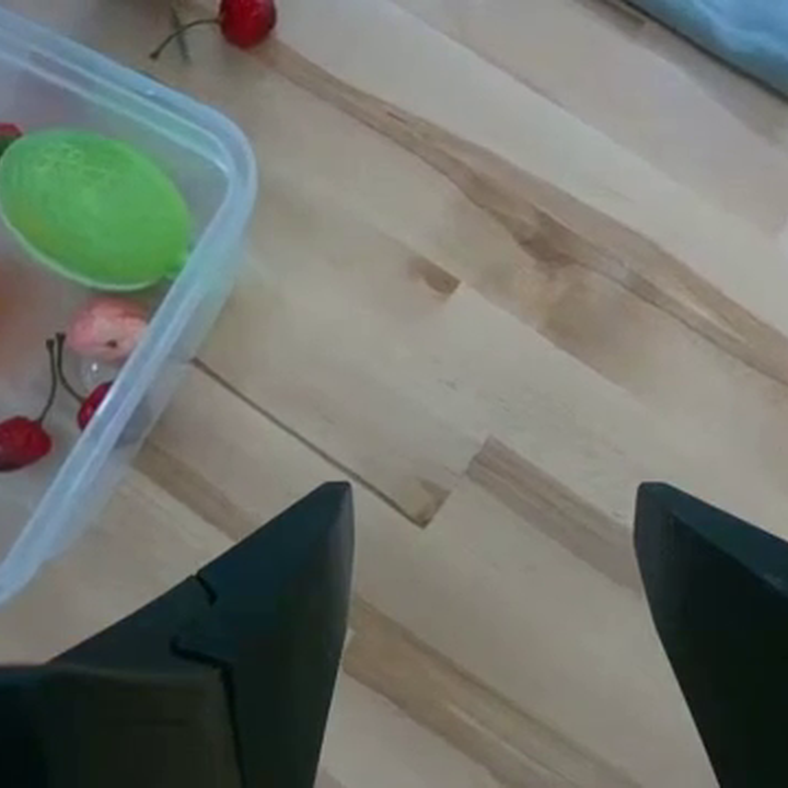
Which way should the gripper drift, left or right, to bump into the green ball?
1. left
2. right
1. left
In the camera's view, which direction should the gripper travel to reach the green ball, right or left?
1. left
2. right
1. left
